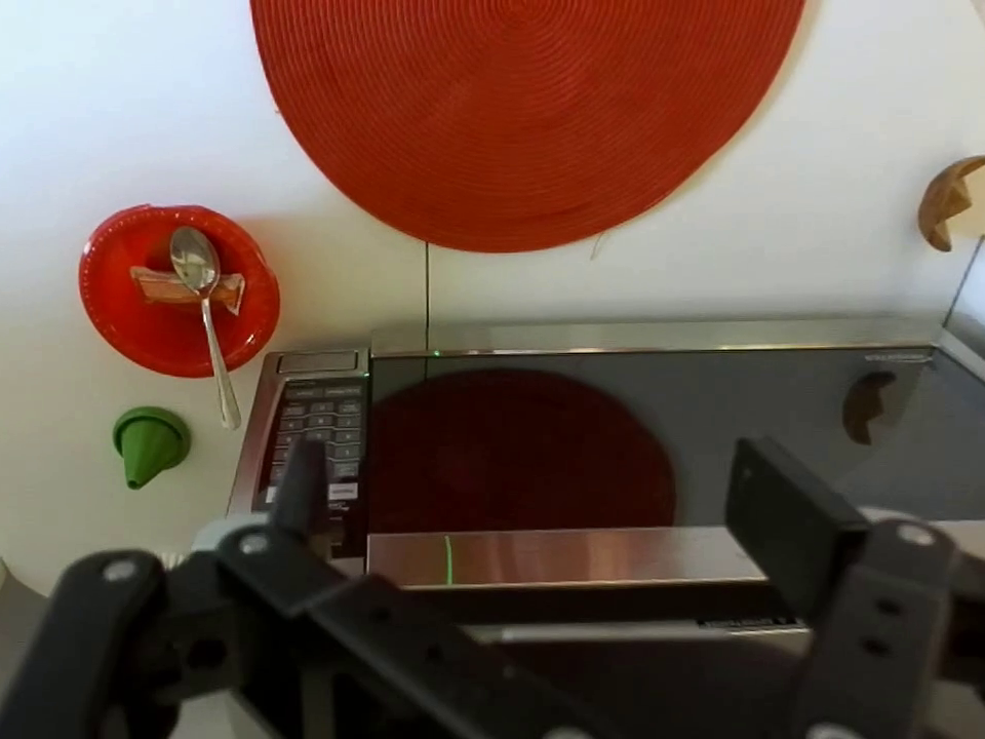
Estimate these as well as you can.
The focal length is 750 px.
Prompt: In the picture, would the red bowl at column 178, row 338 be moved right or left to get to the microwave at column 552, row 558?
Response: right

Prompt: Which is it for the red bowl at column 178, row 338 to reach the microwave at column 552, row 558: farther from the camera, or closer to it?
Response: closer

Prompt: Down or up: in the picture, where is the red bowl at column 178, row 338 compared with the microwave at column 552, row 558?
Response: up

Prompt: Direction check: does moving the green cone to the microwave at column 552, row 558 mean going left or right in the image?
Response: right

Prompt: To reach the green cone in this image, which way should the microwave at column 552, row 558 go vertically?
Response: up

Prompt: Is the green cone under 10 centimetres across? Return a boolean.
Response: true

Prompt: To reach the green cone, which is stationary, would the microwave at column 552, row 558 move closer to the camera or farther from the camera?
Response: farther

